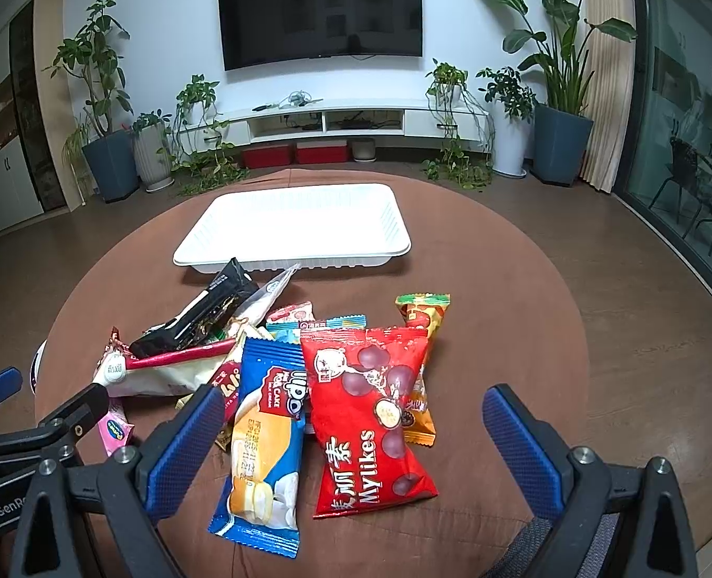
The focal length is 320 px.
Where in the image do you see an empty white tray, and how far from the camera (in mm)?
(298, 225), 418 mm

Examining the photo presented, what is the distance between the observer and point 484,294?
1.003 feet

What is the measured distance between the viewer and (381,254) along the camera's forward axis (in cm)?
31.9

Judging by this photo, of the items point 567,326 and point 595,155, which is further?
point 595,155

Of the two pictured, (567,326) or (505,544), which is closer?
(505,544)

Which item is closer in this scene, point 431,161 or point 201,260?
point 201,260

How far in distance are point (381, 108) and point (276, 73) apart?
77.8cm

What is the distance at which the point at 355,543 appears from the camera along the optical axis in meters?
0.138

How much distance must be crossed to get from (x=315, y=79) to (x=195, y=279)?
2052 mm

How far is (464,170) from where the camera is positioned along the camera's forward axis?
182.4 cm

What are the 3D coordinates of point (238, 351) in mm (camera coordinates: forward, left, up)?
(199, 78, -41)

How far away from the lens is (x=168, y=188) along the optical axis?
2.010 m

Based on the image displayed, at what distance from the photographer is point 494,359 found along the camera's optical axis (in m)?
0.241

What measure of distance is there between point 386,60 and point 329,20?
475 mm

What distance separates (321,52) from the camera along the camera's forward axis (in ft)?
5.557

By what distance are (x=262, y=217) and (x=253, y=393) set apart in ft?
1.070

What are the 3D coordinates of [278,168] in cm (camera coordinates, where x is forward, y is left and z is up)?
(203.9, 52.9, 82.2)

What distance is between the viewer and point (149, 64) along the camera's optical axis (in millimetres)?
1535
